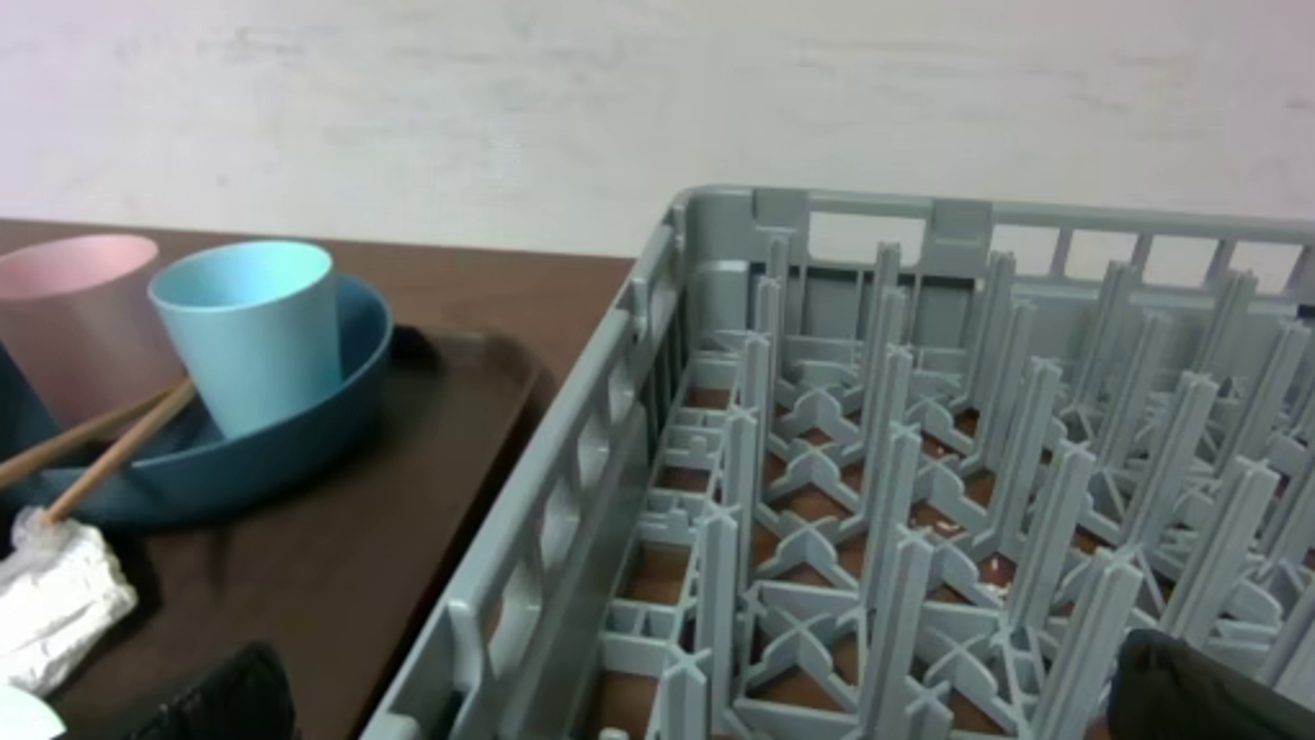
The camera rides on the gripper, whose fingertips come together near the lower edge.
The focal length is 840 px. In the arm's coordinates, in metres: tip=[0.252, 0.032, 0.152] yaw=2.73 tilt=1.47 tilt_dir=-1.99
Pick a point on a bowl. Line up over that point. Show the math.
Bowl: at (199, 475)
Spot straight below the gripper: below the picture
Offset right in the picture ≈ -0.199 m
Offset up in the picture ≈ 0.213 m
Picture right, in the arm's axes = (cos(yaw), sin(yaw)) = (cos(2.73), sin(2.73)) = (-0.916, 0.400)
Picture up, in the arm's axes = (-sin(yaw), cos(yaw)) = (-0.400, -0.916)
Move = offset right · picture right + offset up · picture up = -0.199 · (-0.916, 0.400) + 0.213 · (-0.400, -0.916) = (0.097, -0.275) m
Target = tip + move = (0.252, 0.032) + (0.097, -0.275) = (0.349, -0.243) m
Length of the move = √(0.097² + (-0.275)²) = 0.292 m
Lined up before the move (within 0.02 m)? 0.292 ≥ 0.02, so no
